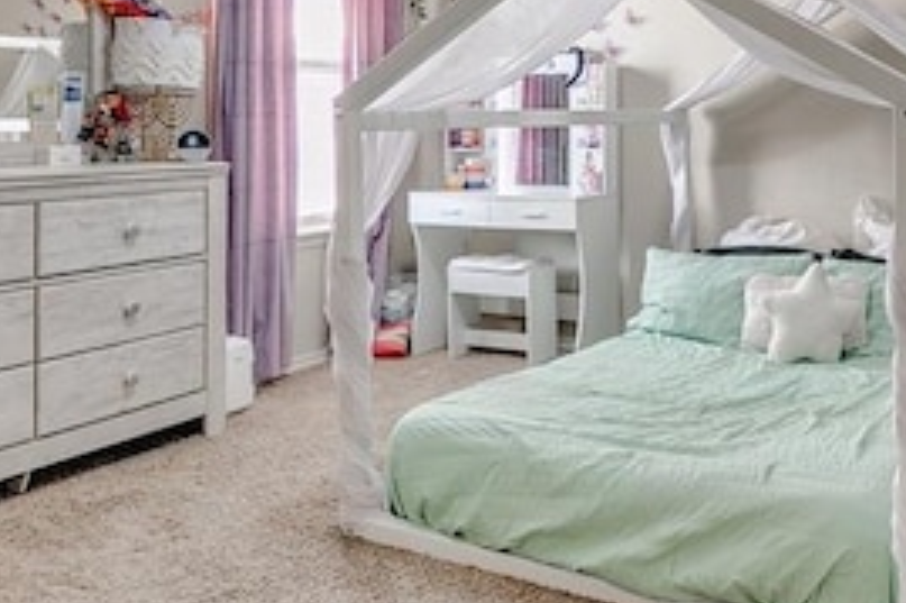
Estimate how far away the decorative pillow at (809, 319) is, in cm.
360.5
